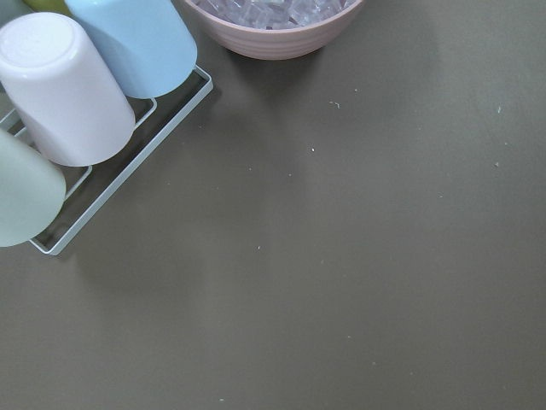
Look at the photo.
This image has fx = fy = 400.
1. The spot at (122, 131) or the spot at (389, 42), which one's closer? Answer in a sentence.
The spot at (389, 42) and the spot at (122, 131) differ in depth, and the closer of them is the spot at (122, 131).
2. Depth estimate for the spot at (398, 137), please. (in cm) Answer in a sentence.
The image puts the spot at (398, 137) at a depth of 39.4 cm.
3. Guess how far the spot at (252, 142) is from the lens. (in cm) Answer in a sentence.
The distance between the camera and the spot at (252, 142) comes out to 39.2 cm.
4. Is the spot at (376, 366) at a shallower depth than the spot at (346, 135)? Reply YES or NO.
YES.
